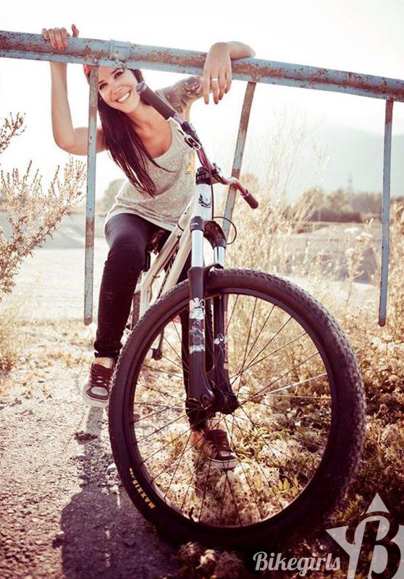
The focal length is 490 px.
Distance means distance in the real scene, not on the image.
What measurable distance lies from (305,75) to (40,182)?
1757 millimetres

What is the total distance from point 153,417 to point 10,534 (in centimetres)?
129

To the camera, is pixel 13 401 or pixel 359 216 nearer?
pixel 13 401

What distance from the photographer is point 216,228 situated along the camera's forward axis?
1.87 meters

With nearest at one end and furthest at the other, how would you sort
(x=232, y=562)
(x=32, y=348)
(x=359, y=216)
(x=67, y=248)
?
(x=232, y=562), (x=32, y=348), (x=67, y=248), (x=359, y=216)

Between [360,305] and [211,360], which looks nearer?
[211,360]

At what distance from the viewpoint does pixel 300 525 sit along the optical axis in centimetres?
145

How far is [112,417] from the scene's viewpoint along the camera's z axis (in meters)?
1.71

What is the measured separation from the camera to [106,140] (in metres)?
2.36

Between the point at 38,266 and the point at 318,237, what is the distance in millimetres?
6764

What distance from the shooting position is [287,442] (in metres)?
2.41

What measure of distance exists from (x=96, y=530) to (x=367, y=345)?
2339 mm

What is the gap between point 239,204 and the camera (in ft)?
13.0

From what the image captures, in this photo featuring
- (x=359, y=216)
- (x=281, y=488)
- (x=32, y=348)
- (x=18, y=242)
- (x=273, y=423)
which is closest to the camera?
(x=281, y=488)

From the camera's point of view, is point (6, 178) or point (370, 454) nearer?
point (370, 454)

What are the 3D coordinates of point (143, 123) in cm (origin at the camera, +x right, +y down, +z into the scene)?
(-28, -80, 237)

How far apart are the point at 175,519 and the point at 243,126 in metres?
1.82

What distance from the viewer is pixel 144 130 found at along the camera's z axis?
2389 mm

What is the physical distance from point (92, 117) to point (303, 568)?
1.95 meters

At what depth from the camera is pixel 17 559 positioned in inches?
60.6

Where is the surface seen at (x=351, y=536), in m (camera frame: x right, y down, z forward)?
(0.51, 0.85, 1.69)

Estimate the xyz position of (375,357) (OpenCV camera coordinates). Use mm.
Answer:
(1117, 438, 3162)

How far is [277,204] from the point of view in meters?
3.89
